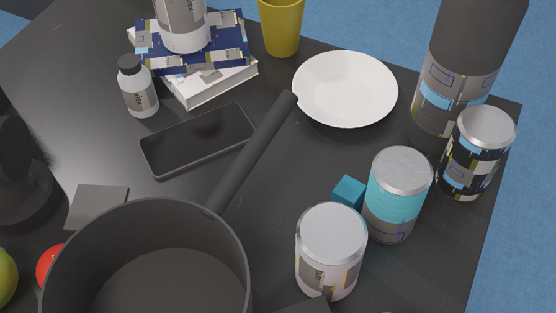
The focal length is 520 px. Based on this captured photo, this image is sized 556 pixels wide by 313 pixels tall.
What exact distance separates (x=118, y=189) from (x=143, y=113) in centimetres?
12.8

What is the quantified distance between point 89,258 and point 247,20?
19.57 inches

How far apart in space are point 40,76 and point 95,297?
1.299 feet

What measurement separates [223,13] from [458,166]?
445mm

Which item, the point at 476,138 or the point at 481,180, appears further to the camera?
the point at 481,180

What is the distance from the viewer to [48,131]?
2.490 ft

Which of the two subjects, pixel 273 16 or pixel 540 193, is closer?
pixel 273 16

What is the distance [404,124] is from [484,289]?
0.829m

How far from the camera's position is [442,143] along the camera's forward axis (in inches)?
27.61

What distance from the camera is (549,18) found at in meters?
2.008

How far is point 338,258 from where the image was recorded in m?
0.517

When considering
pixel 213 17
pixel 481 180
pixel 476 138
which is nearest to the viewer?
pixel 476 138

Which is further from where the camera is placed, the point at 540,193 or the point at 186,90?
the point at 540,193

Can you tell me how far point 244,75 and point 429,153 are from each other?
11.77 inches

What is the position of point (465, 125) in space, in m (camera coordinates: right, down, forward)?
(0.214, -0.035, 0.597)

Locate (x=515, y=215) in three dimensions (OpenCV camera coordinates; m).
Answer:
(0.689, 0.170, 1.512)

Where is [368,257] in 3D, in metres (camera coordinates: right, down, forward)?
(0.110, 0.123, 0.636)

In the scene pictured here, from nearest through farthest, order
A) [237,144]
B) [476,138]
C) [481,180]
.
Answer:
1. [476,138]
2. [481,180]
3. [237,144]

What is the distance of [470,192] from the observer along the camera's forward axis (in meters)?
0.656

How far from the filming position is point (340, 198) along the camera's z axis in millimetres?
653

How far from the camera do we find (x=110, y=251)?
0.594 meters

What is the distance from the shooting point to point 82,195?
0.690m

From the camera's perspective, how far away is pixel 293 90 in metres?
0.765
